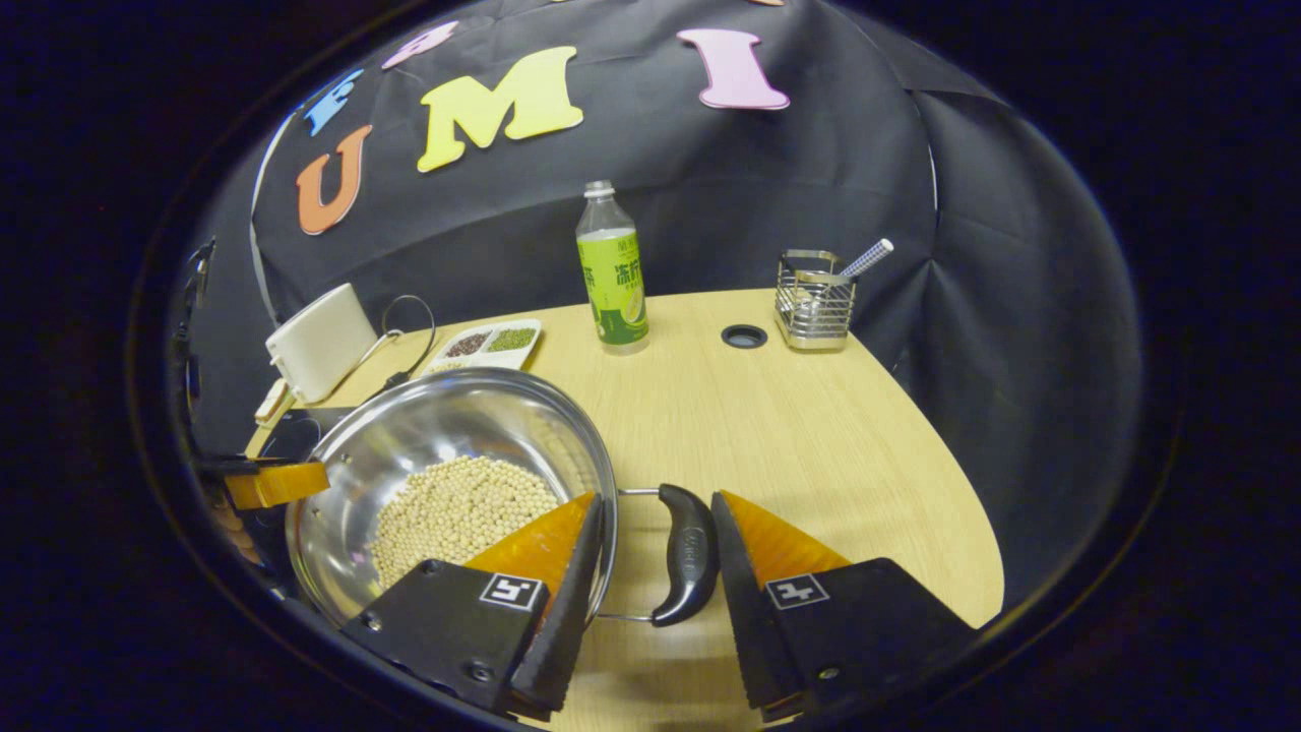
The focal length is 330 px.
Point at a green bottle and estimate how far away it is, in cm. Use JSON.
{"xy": [607, 232], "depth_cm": 29.0}
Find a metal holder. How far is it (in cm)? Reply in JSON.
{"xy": [815, 293], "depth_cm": 30.3}
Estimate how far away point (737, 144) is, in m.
0.442
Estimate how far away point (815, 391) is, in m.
0.281
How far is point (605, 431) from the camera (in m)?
0.276
